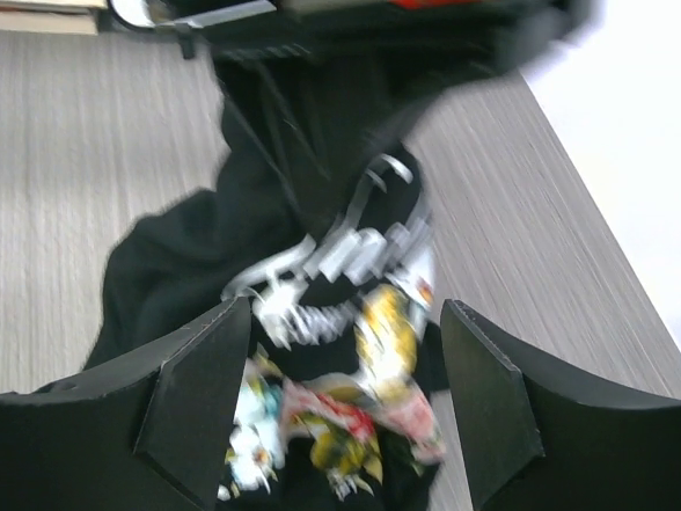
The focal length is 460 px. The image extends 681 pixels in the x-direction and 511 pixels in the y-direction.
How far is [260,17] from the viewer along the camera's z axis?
115mm

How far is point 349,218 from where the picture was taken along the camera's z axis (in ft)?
0.525

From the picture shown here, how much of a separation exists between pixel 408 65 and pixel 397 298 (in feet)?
0.348

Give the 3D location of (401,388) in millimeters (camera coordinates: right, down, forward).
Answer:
(24, 53, 179)

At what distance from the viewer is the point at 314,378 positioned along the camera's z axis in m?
0.174

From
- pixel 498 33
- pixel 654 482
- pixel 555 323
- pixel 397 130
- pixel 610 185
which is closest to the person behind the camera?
pixel 654 482

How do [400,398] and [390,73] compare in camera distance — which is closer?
[390,73]

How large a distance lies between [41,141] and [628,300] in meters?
0.554

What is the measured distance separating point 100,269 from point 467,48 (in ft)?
1.091

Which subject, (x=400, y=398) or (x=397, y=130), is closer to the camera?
(x=397, y=130)

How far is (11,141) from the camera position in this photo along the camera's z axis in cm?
37.6

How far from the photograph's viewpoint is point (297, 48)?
114 millimetres

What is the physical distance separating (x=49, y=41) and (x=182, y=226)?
342 millimetres

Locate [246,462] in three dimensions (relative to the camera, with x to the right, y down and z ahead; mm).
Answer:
(-51, 113, 247)

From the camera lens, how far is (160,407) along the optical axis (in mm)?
89

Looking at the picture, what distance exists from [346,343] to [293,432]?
131mm

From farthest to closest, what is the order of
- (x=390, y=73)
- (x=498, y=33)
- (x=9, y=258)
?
(x=9, y=258) > (x=390, y=73) > (x=498, y=33)

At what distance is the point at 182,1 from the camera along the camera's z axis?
116mm

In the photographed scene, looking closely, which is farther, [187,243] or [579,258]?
[579,258]

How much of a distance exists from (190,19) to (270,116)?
0.143 feet

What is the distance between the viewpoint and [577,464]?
0.217 ft

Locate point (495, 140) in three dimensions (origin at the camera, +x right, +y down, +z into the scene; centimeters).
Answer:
(17.2, -12.8, 50.0)

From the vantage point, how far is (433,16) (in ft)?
0.264
